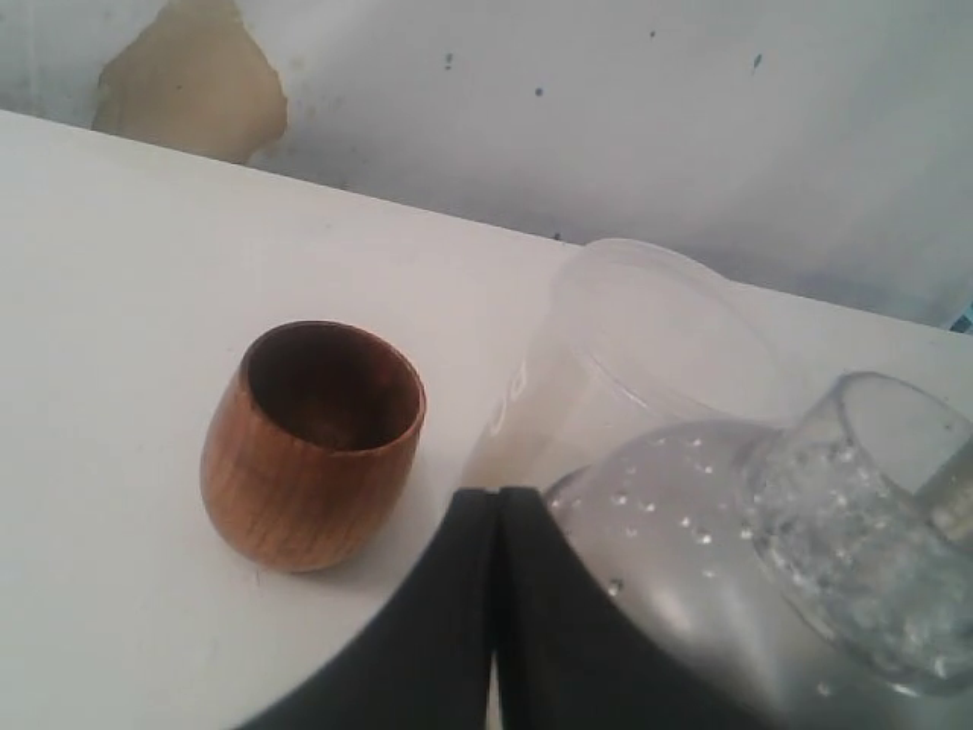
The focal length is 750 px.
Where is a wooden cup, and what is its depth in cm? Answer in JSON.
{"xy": [329, 403], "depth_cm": 30.1}
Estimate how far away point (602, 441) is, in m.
0.249
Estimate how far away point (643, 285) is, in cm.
29.3
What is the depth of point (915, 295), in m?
0.796
